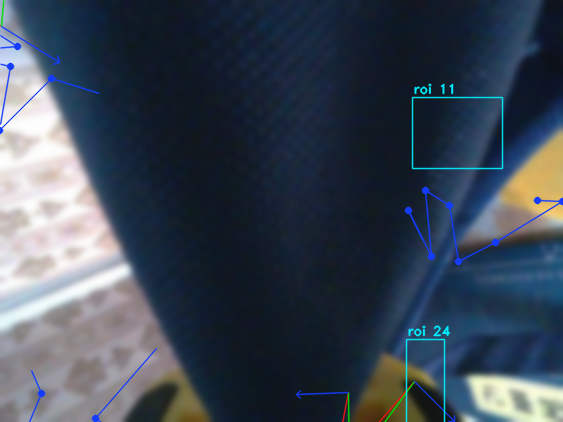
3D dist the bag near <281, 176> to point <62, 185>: 590 millimeters
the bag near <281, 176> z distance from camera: 49 millimeters
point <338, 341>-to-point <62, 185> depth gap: 473 millimeters
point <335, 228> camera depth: 53 millimeters
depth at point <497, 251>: 204 millimeters
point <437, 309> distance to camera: 247 millimeters
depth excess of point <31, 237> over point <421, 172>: 516 millimeters
